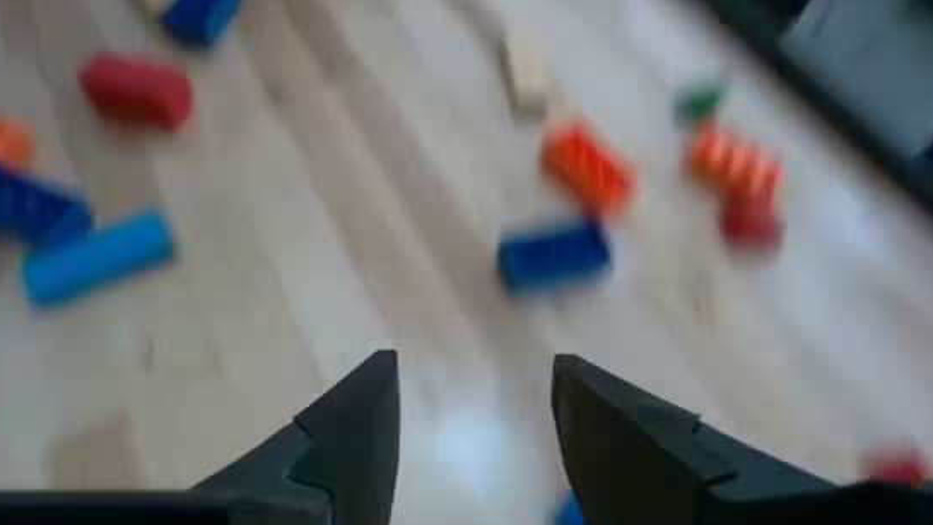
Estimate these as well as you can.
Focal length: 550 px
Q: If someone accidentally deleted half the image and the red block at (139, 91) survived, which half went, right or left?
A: right
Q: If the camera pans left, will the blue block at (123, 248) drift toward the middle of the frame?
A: yes
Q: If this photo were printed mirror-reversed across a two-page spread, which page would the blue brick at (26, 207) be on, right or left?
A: right
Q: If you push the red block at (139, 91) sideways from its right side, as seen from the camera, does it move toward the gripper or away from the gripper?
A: away from the gripper
